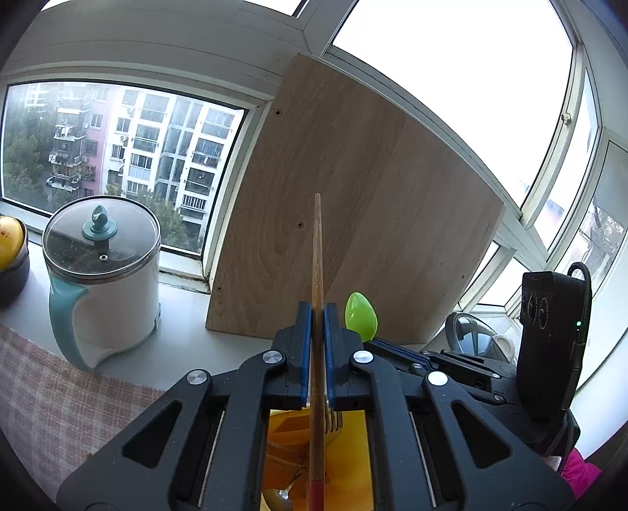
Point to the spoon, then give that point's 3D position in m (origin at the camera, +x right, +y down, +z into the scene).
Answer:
[361, 317], at (0.036, 0.053, 0.178)

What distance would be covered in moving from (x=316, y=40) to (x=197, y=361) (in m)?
0.473

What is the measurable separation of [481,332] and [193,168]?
0.642 meters

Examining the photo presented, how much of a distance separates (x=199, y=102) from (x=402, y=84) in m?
0.356

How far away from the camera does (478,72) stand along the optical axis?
36.0 cm

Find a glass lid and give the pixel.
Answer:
[102, 275]

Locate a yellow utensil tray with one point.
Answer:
(353, 484)

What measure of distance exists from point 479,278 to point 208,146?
38.01 inches

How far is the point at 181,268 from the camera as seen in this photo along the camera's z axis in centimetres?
40.3

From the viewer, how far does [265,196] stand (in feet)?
0.943

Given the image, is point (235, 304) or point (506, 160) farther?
point (506, 160)

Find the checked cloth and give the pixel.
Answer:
(59, 413)

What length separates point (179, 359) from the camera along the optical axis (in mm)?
278

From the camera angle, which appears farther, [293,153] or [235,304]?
[235,304]

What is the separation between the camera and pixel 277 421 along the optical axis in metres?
0.171

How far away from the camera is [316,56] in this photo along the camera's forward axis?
247mm

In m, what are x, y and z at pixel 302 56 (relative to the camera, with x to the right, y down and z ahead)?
(-0.015, -0.227, 0.220)

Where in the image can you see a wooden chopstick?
[317, 252]

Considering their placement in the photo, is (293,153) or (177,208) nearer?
(293,153)

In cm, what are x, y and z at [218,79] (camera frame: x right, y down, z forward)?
(-11.9, -20.8, 22.7)

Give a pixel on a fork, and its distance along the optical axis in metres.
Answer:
(334, 421), 0.173 metres

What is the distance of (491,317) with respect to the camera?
98.8 centimetres

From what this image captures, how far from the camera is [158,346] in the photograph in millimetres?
275
